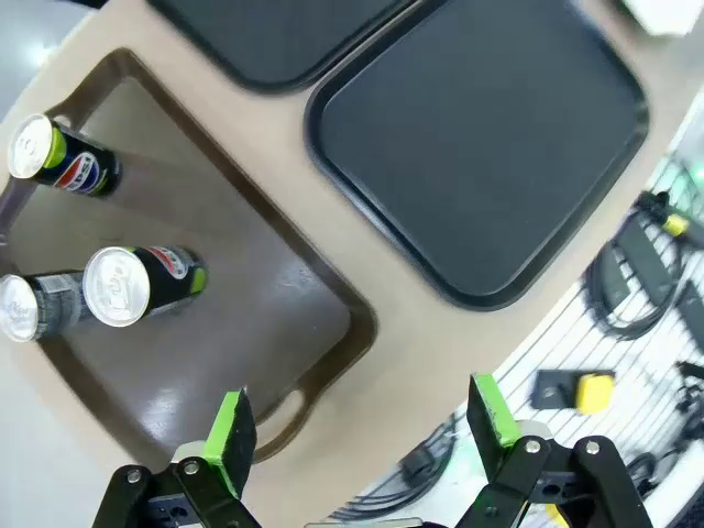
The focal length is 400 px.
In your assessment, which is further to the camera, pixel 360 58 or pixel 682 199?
pixel 682 199

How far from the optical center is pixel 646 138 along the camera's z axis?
344mm

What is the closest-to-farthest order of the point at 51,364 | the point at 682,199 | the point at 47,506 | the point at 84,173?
1. the point at 84,173
2. the point at 51,364
3. the point at 47,506
4. the point at 682,199

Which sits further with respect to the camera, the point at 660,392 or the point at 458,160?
the point at 660,392

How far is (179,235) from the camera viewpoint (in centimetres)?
34.3

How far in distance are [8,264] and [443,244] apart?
475 mm

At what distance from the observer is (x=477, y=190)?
13.72 inches

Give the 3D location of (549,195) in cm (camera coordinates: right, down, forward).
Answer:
(19.2, -7.2, 35.1)

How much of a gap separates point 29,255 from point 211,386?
257 millimetres

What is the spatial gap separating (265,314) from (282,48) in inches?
9.80

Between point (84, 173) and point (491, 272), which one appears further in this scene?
point (491, 272)

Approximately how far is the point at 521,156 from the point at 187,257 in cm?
31.8

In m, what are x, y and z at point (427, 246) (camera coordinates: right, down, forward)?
(0.067, -0.020, 0.351)

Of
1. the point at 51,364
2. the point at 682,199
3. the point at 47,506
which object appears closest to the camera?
the point at 51,364

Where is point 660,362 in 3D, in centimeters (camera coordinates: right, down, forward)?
(54.0, 16.3, 53.5)

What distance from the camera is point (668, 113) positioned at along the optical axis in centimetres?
34.6

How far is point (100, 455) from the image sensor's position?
355 millimetres

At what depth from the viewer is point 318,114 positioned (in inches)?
13.33

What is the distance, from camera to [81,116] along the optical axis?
1.077 ft

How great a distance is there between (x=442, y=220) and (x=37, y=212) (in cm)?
42.4

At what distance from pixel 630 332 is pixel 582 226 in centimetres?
29.5

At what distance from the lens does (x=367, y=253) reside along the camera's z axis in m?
0.35

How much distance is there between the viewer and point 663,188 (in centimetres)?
50.9
